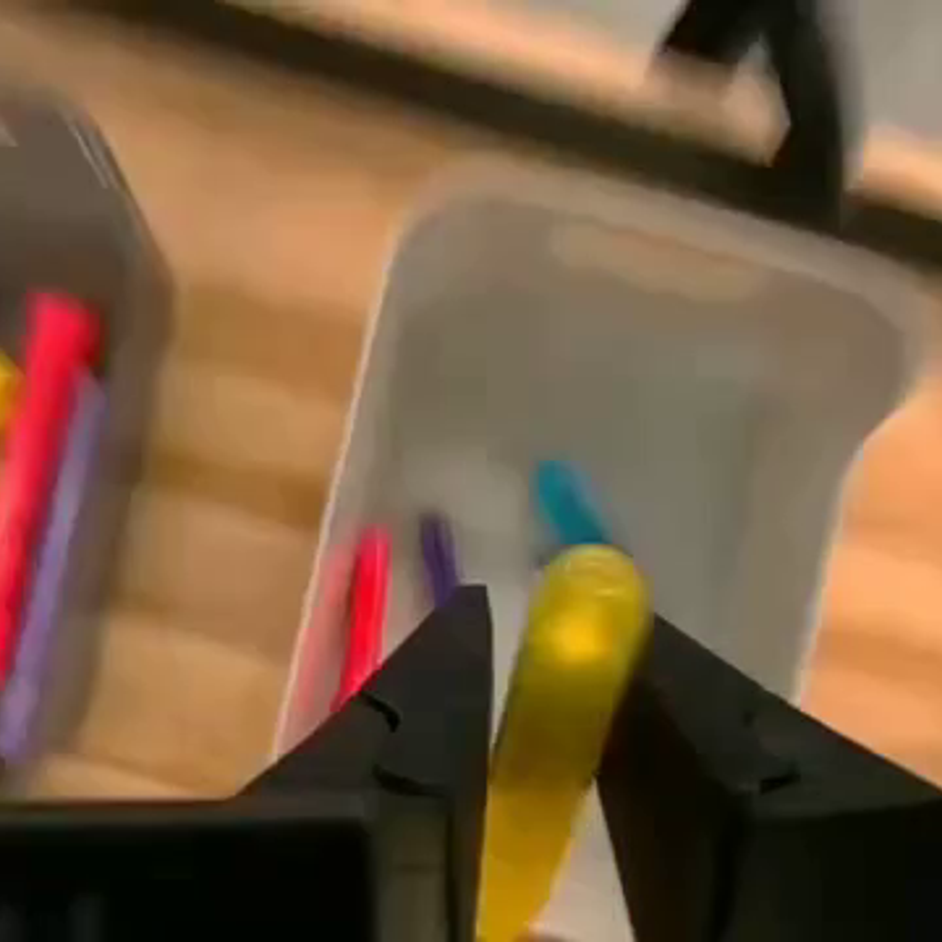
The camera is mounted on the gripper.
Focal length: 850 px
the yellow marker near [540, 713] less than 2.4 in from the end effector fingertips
Yes.

